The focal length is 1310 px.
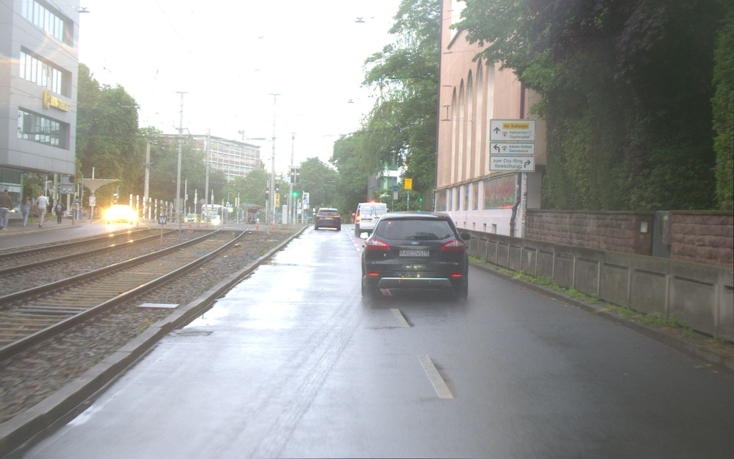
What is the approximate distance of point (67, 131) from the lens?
75.2 meters

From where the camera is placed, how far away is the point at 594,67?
32283 mm

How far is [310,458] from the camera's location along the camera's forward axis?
783 cm

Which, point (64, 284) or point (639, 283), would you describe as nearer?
point (639, 283)

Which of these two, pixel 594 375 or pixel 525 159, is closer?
pixel 594 375

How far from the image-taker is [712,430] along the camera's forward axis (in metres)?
9.26

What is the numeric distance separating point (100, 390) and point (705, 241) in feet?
46.8

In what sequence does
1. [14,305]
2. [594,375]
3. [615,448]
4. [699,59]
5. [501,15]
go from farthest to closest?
[501,15] > [699,59] > [14,305] > [594,375] > [615,448]

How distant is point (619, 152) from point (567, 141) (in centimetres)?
613

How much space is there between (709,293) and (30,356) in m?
7.50

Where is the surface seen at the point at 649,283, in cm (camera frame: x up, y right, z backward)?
(-80, 390, -1790)

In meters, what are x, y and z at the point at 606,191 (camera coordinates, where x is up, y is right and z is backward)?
(0.82, 6.08, -32.92)

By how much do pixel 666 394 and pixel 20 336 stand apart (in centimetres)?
755

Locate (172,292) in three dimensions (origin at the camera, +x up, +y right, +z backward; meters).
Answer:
(-1.11, -3.16, -21.61)

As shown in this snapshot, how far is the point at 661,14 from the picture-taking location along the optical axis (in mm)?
25171

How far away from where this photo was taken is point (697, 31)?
26.6 metres

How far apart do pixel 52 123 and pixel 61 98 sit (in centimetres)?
161

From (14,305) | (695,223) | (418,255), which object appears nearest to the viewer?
(14,305)

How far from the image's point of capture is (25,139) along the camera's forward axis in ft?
211

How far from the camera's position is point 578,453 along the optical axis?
830 centimetres

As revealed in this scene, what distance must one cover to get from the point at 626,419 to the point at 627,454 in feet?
4.66

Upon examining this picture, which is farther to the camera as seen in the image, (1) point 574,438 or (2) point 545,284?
(2) point 545,284

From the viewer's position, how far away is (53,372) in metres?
11.4
